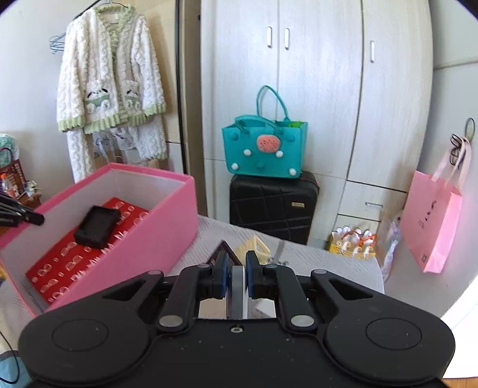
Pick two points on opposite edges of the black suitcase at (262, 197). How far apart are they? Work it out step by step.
Actual span ≈ 34.2 cm
Opposite edges: (230, 190), (314, 210)
Span in the image = sqrt((314 - 230)^2 + (210 - 190)^2) = 86 px
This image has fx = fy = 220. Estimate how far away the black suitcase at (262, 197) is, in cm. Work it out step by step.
Distance from the camera = focal length * actual span / span in the image = 220 * 34.2 / 86 = 87.5 cm
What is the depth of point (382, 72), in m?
0.635
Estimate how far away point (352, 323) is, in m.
0.051
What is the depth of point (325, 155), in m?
0.912
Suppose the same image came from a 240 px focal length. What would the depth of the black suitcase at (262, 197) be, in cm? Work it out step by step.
Distance from the camera = focal length * actual span / span in the image = 240 * 34.2 / 86 = 95.4 cm
